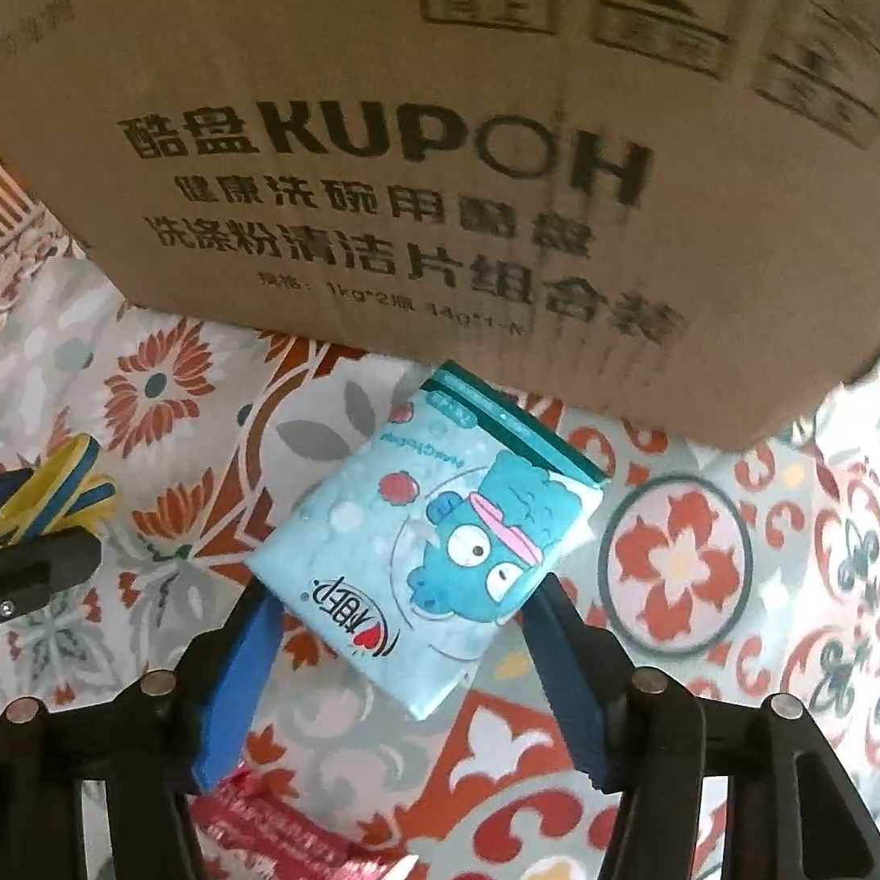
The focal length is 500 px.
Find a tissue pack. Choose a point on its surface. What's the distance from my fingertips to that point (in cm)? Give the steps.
Where the fingertips would meet: pixel (405, 593), depth ~ 12.9 cm
Tissue pack: pixel (433, 545), depth ~ 9.6 cm
Forward = object depth - fingertip depth = 9.6 - 12.9 = -3.3 cm
Right of the fingertips ~ 0.5 cm
Down from the fingertips ~ -1.9 cm
Distance = sqrt(forward**2 + right**2 + down**2) = sqrt((-3.3)**2 + 0.5**2 + (-1.9)**2) = 3.8 cm
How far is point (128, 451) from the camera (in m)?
0.159
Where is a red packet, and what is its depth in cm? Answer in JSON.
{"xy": [304, 844], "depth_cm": 9.5}
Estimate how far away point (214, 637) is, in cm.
8.4
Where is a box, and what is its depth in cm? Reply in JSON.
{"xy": [433, 142], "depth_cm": 6.7}
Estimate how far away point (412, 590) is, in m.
0.094
